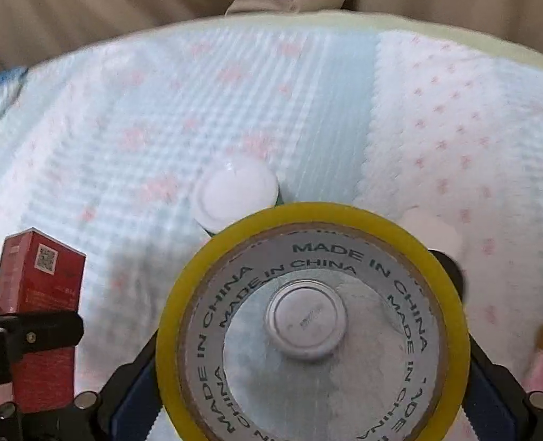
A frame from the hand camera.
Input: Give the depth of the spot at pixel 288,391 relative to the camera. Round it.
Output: Around 0.21 meters
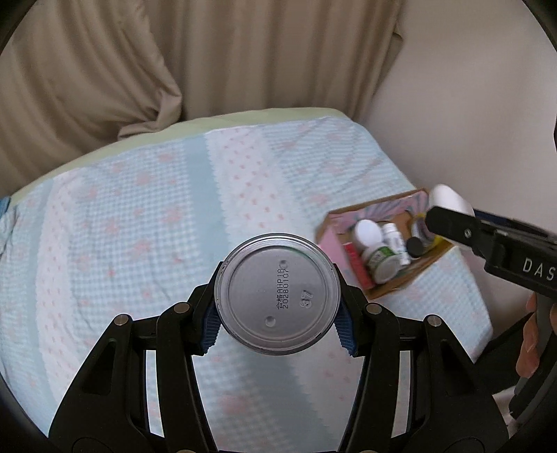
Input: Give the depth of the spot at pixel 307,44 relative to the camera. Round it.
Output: Around 0.59 meters
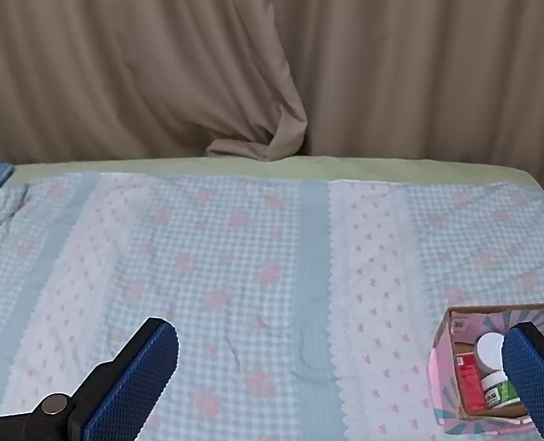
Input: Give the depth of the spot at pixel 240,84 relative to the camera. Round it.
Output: Around 0.85 meters
